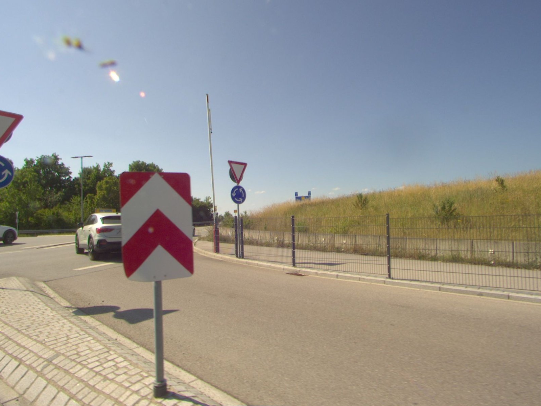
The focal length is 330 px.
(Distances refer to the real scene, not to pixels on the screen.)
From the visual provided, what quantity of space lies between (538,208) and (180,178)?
16839mm

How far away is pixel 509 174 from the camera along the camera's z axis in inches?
752

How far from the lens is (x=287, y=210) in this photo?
25.7 metres

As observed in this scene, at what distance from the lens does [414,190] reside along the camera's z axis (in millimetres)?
22533

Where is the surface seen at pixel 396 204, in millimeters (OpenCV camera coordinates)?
(6770, 90, 18327)

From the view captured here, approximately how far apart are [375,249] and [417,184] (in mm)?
13445

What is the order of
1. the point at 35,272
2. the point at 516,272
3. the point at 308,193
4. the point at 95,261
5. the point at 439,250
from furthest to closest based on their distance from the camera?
the point at 308,193, the point at 439,250, the point at 95,261, the point at 516,272, the point at 35,272

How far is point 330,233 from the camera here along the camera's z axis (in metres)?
14.1

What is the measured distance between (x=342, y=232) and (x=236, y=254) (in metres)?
5.53

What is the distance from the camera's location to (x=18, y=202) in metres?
41.9

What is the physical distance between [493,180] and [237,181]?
19.0m

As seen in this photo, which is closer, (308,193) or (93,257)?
(93,257)

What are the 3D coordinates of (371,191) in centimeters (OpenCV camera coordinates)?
(778, -85, 2618)

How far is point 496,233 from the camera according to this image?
44.6 ft

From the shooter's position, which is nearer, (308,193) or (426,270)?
(426,270)

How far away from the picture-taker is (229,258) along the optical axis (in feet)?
35.1

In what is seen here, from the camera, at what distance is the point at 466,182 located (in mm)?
22085

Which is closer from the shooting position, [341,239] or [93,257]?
[93,257]

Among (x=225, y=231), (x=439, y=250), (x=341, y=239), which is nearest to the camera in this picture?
(x=225, y=231)

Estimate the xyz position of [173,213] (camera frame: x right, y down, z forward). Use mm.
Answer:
(-674, 74, 2273)

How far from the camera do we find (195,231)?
97.1 inches

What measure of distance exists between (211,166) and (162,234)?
10.6 metres

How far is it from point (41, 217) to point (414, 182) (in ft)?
153
